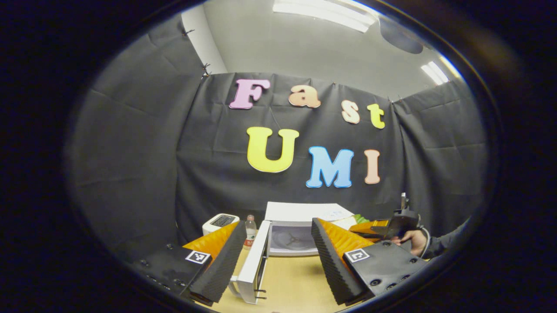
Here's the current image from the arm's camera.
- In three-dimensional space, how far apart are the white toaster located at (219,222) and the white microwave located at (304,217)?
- around 396 mm
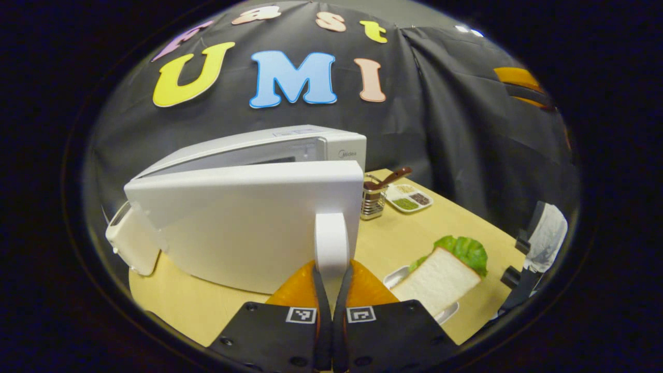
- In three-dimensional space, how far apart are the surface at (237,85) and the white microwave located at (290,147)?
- around 489 mm
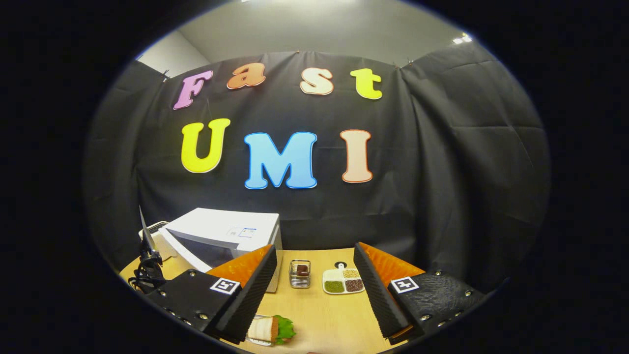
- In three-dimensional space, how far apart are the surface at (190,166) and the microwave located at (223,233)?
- around 489 mm
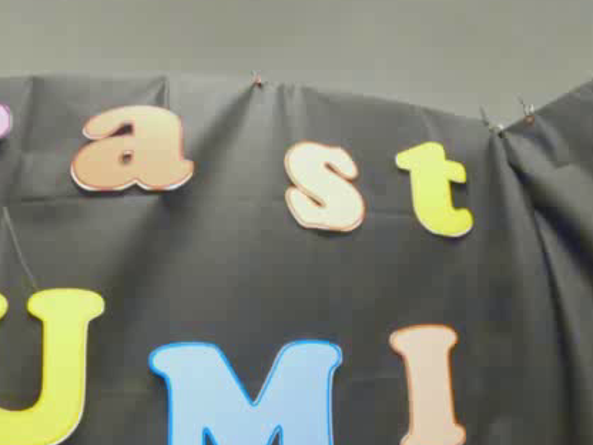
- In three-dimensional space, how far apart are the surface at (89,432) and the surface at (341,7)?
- around 2348 mm
